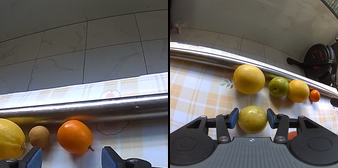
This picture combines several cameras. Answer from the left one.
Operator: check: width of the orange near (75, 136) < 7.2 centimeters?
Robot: Yes.
